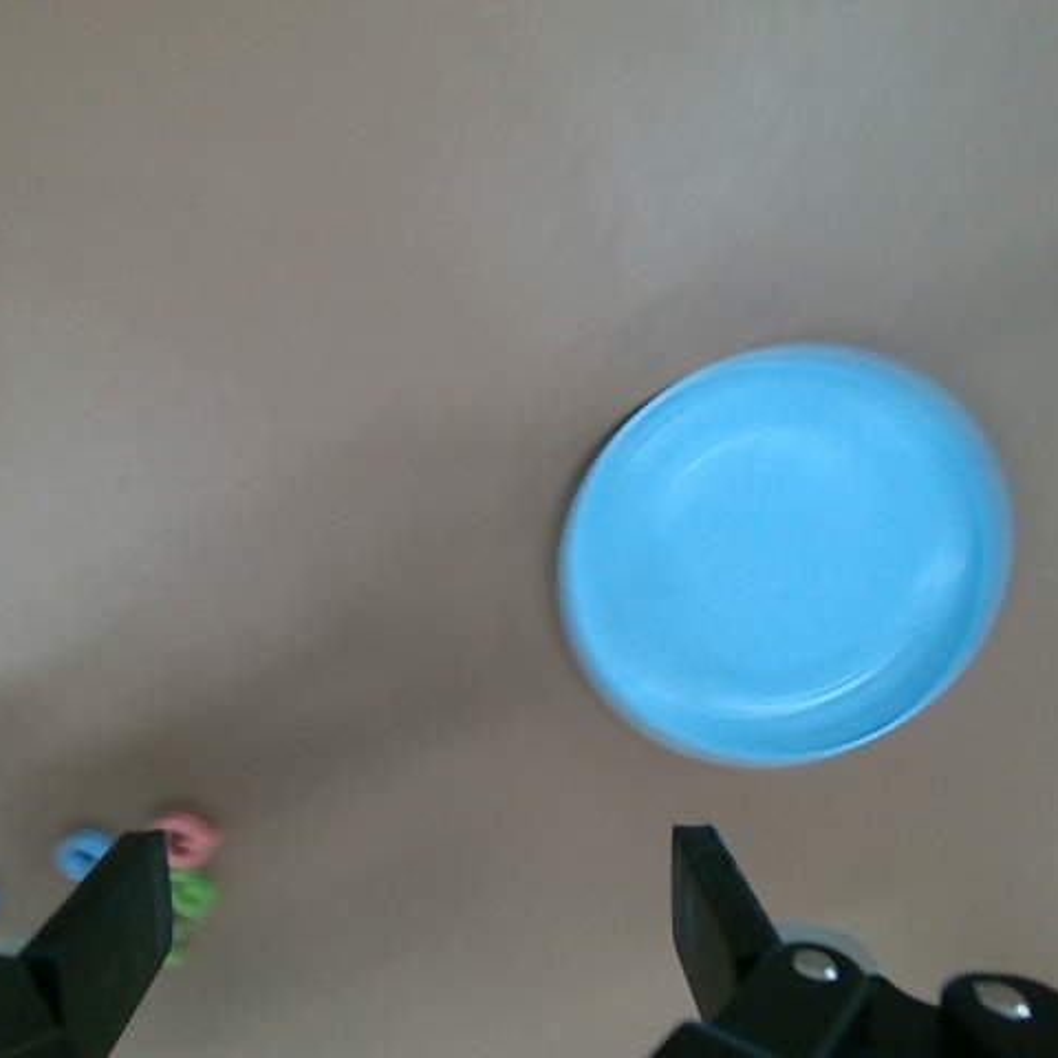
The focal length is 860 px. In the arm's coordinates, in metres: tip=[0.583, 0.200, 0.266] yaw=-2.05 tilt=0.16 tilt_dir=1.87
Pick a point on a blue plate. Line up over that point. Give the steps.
Blue plate: pixel (787, 545)
Where the gripper would land: (512, 530)
Error right in the image ≈ 0.132 m
Error up in the image ≈ -0.005 m
Image right, in the arm's axes = (cos(yaw), sin(yaw)) = (cos(-2.05), sin(-2.05)) = (-0.461, -0.887)
Image up, in the arm's axes = (-sin(yaw), cos(yaw)) = (0.887, -0.461)
Move = error right * image right + error up * image up = 0.132 * (-0.461, -0.887) + (-0.005) * (0.887, -0.461) = (-0.065, -0.115) m
New position = tip + move = (0.583, 0.200) + (-0.065, -0.115) = (0.518, 0.085) m
Distance to move = sqrt((-0.065)^2 + (-0.115)^2) = 0.132 m
Already lined up (within 0.02 m)? 0.132 >= 0.02, so no
